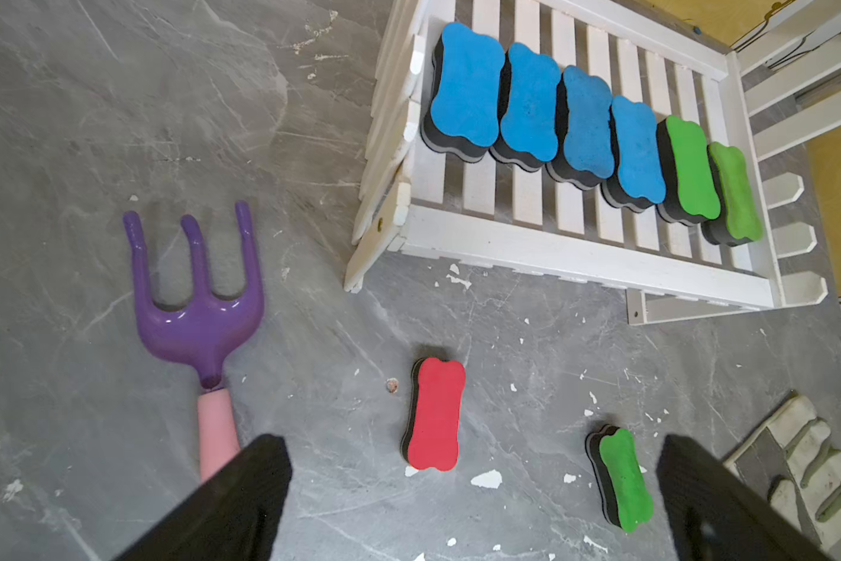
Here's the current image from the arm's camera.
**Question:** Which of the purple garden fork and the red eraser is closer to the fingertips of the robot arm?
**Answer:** The red eraser

